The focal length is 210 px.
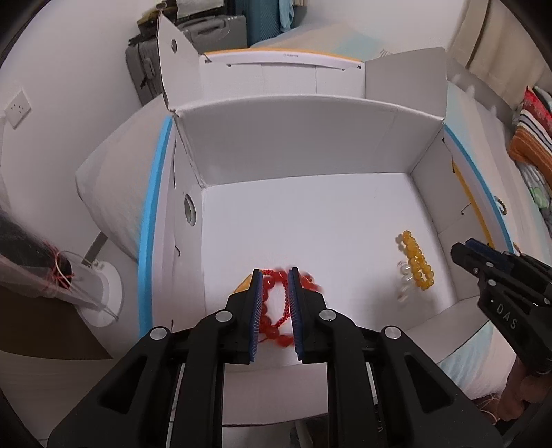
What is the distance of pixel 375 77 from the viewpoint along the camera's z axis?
31.7 cm

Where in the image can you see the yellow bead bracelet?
(415, 260)

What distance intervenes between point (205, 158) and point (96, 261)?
37.01 inches

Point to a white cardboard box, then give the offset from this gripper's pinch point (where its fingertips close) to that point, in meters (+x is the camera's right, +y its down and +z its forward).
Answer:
(310, 145), offset (0.041, -0.128, 0.096)

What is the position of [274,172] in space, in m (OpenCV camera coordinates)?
(0.000, -0.068, 0.261)

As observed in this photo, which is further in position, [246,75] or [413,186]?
[246,75]

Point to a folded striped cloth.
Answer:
[531, 131]

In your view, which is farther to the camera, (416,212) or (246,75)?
(246,75)

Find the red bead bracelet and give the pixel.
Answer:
(272, 327)

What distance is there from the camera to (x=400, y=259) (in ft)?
0.752

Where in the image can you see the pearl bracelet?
(405, 278)

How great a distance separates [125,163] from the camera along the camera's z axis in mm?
279

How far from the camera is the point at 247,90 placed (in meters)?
0.338

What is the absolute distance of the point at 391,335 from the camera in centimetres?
6.0

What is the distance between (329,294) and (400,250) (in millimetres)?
113

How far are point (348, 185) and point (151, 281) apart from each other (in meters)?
0.257

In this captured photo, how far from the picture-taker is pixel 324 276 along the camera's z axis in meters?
0.219

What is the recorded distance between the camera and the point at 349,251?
9.17 inches

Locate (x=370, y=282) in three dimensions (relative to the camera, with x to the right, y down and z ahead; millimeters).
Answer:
(108, 63, 217)

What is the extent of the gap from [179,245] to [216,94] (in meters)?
0.316

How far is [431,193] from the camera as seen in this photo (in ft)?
0.826

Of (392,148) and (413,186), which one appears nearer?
(392,148)
